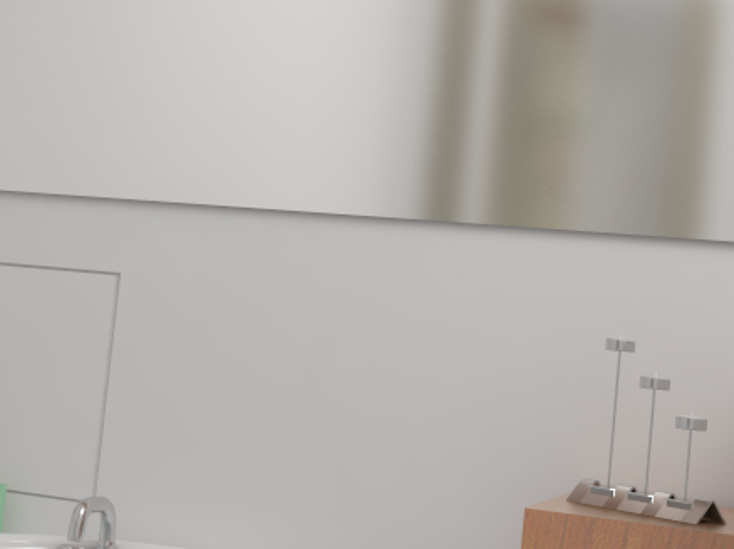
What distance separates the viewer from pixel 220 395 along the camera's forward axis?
209cm

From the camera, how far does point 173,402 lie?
6.94 feet

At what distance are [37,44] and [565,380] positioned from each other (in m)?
0.94

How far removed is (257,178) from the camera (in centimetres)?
209

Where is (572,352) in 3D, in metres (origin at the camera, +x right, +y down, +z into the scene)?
(0.27, 0.10, 1.95)

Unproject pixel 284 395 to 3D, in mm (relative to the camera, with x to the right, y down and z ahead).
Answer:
(-115, 168, 2064)

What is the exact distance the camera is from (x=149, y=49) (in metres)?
2.16

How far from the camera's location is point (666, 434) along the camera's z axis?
1.90m

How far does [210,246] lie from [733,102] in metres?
0.75

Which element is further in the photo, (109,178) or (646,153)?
(109,178)

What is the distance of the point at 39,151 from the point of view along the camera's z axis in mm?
2203

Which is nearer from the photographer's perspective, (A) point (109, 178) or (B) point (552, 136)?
(B) point (552, 136)

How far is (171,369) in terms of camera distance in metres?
2.12

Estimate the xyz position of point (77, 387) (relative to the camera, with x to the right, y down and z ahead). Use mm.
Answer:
(-420, 164, 2163)

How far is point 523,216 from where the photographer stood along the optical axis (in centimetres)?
197

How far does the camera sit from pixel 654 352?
1.92 meters

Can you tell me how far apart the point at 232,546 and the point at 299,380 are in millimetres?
249

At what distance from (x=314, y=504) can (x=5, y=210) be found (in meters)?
0.65

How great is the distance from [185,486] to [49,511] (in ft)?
0.71

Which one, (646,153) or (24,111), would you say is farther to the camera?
(24,111)

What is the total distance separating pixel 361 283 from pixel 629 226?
374 mm
